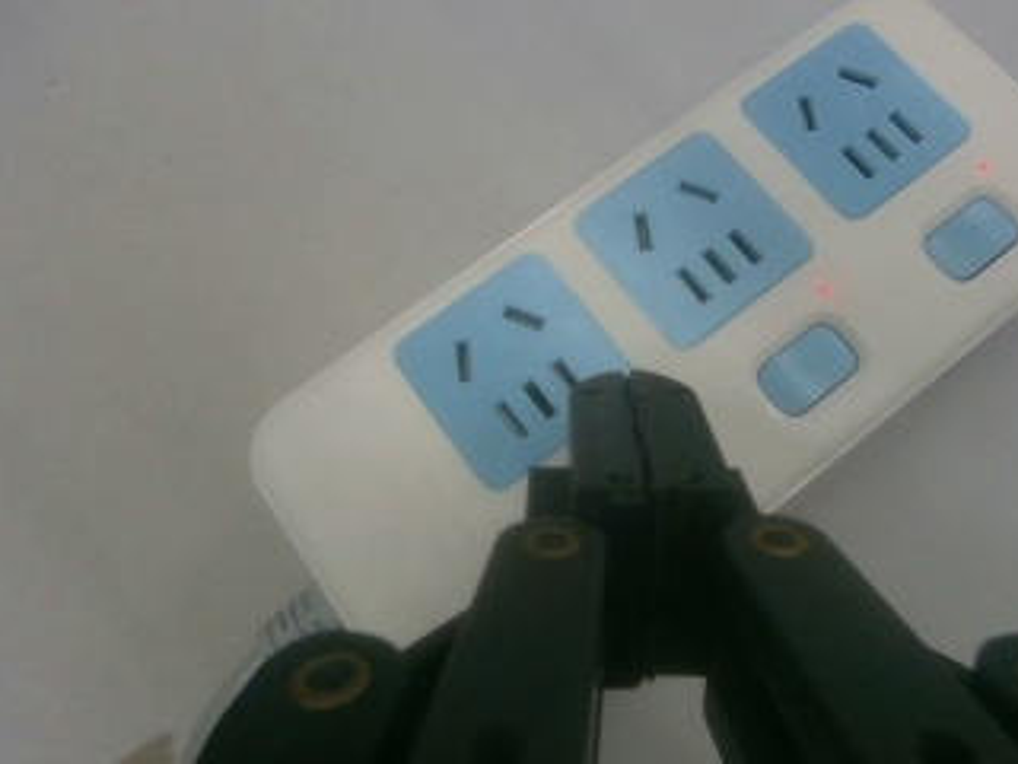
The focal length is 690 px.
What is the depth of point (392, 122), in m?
0.173
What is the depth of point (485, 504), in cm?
12.0
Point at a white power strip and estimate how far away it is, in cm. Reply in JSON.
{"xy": [911, 176], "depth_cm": 13.3}
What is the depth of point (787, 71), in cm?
14.0
